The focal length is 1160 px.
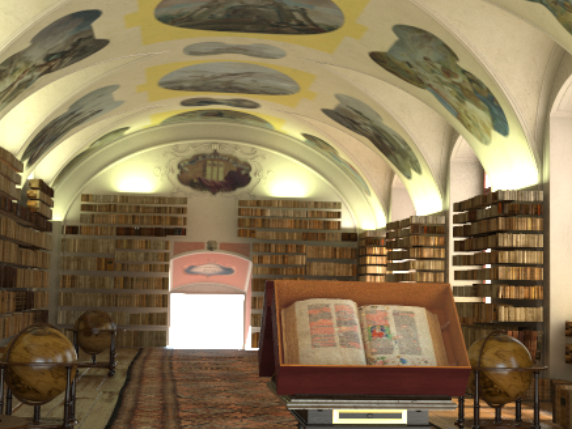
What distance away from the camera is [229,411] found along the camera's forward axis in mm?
18167

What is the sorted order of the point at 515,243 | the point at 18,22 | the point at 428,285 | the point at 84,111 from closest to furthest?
1. the point at 428,285
2. the point at 18,22
3. the point at 515,243
4. the point at 84,111

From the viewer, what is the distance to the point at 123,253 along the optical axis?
37469 mm

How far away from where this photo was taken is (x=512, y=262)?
21.3 metres

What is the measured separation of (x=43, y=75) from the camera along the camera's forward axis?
2411cm

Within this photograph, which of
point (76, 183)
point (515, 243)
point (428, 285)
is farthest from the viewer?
point (76, 183)

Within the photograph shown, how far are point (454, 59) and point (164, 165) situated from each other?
18.2 metres

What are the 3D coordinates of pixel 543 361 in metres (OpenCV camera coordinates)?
(4.81, 2.74, 21.62)

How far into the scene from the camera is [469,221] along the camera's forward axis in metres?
24.0

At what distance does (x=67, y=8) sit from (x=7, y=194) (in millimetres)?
7150

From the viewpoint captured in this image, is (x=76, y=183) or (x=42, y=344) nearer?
(x=42, y=344)

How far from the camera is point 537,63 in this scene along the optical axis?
2105 cm

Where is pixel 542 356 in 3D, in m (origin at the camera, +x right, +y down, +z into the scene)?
(4.79, 2.65, 21.66)

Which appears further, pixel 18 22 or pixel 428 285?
pixel 18 22

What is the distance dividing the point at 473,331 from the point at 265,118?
15676 mm

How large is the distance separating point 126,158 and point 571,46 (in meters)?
23.1

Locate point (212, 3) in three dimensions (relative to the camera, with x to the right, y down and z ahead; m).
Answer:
(-1.44, -4.15, 22.66)

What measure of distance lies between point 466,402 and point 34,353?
904cm

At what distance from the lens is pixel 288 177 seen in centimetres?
3898

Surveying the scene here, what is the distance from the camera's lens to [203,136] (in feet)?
127

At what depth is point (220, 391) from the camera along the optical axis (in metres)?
21.5

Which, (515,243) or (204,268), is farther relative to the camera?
(204,268)

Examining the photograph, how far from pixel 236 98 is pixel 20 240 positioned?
8.58 metres
